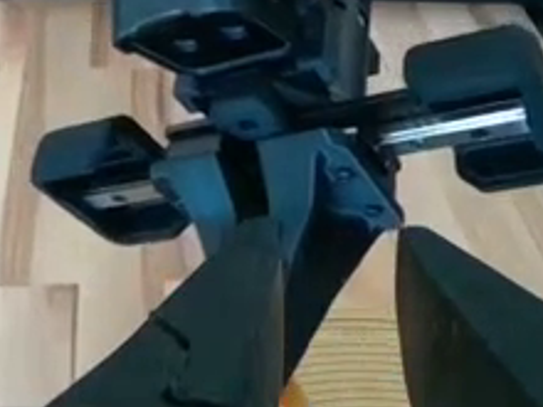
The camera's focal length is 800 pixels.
Input: What depth does the camera see the spot at (346, 245) at? (Unit: centimetres)
Output: 26.9 cm, roughly.
Input: Estimate the camera's range to the spot at (75, 168). (Unit: centimetres)
Output: Close to 28.8 cm.
Input: Report the depth value at the spot at (287, 1). (Unit: centimetres)
Output: Roughly 24.5 cm.
Input: How far is the spot at (67, 220) from where the picture was taken? (Unit: centimetres)
Output: Close to 44.8 cm.
Input: If you stretched a string from the spot at (317, 220) straight to the spot at (75, 168), how long would it be? (Unit: centimetres)
Output: Somewhere around 9.2 cm.
Input: Estimate how far from the lens the spot at (339, 230) is. (Unit: centimetres)
Output: 26.8 cm or so.
Input: what depth is the spot at (317, 220) at
(Unit: centimetres)
Output: About 25.7 cm.
